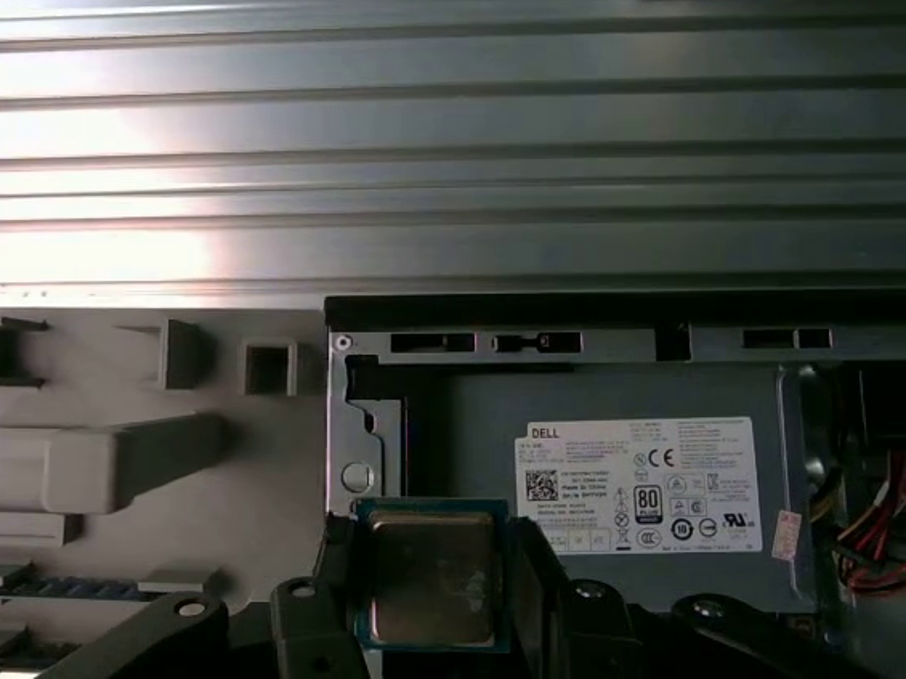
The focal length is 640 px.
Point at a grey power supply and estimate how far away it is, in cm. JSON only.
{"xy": [635, 471], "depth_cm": 20.6}
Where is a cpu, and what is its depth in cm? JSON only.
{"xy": [428, 573], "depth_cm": 15.0}
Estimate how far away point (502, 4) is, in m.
0.395
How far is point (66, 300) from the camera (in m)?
0.388
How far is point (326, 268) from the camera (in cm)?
38.1
